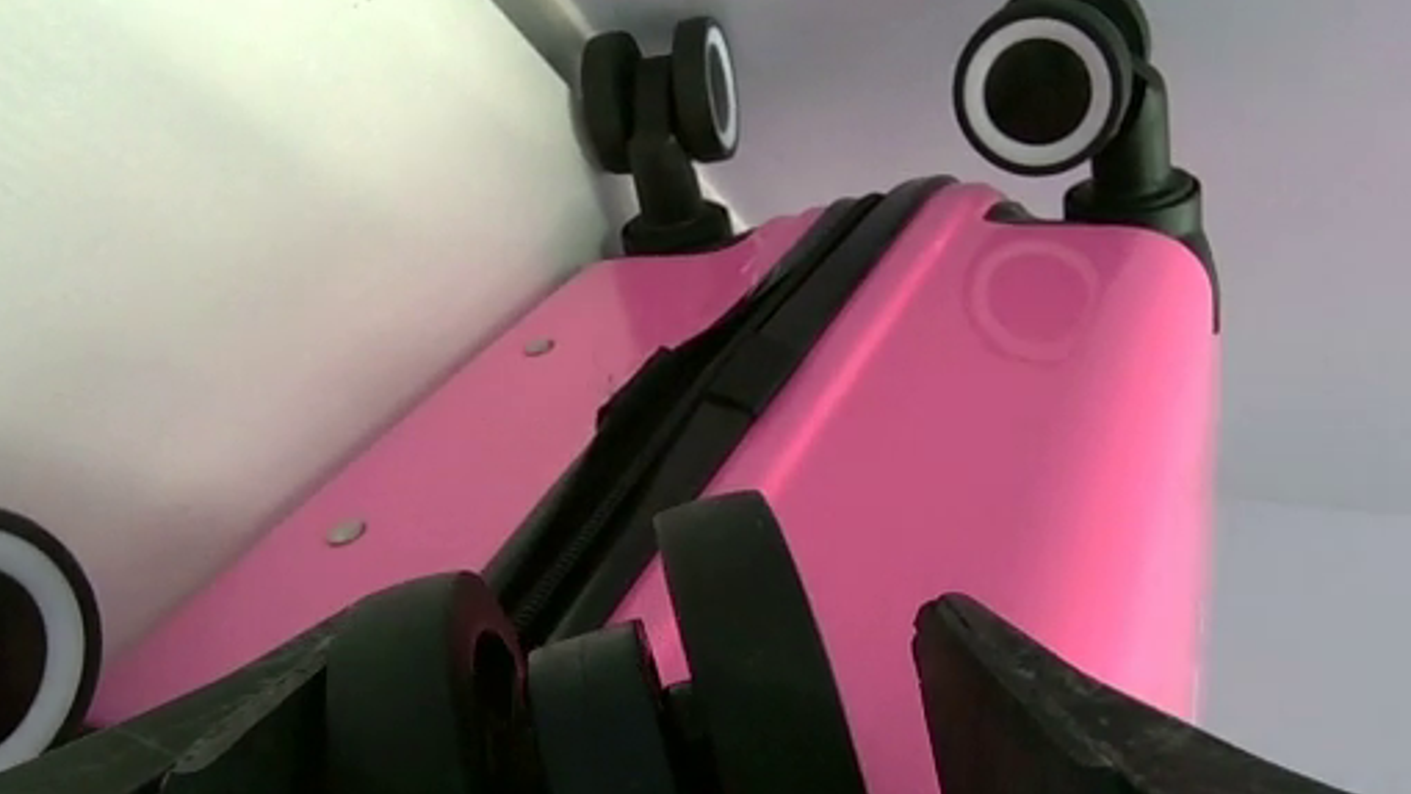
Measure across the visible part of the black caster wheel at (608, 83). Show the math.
Real size ≈ 4.6 cm
Edges: (600, 163), (614, 31)
Size in the image = √((614 − 600)² + (163 − 31)²) = 133 px
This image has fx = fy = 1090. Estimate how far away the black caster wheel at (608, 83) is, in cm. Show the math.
Distance = focal length × real size ÷ size in the image = 1090 × 4.6 ÷ 133 = 37.7 cm
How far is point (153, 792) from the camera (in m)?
0.080
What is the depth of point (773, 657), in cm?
11.4
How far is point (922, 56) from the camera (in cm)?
43.8
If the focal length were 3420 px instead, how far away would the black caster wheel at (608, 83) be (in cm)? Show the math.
Distance = focal length × real size ÷ size in the image = 3420 × 4.6 ÷ 133 = 118.3 cm
